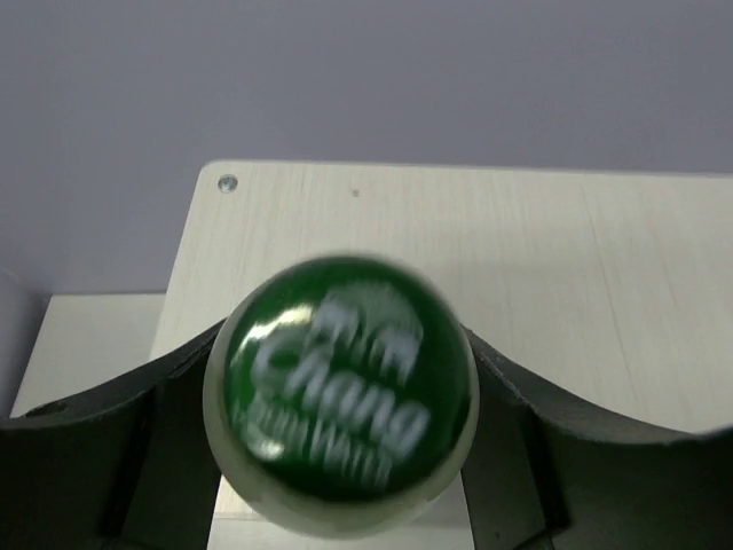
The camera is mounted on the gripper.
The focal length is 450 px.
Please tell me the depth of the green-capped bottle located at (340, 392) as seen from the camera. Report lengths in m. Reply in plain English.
From the viewpoint of this photo, the green-capped bottle located at (340, 392) is 0.088 m away.
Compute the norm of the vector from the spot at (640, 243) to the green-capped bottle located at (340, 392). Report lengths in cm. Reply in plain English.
The green-capped bottle located at (340, 392) lies at a distance from the spot at (640, 243) of about 23.8 cm.
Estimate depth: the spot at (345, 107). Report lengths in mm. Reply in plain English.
The depth of the spot at (345, 107) is 359 mm.
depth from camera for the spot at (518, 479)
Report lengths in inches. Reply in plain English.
From the lens, the spot at (518, 479) is about 3.0 in away.
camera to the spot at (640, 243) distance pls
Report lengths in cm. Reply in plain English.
Relative to the camera, the spot at (640, 243) sits at a depth of 25.6 cm.
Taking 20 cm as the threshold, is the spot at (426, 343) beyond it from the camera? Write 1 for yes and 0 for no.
0
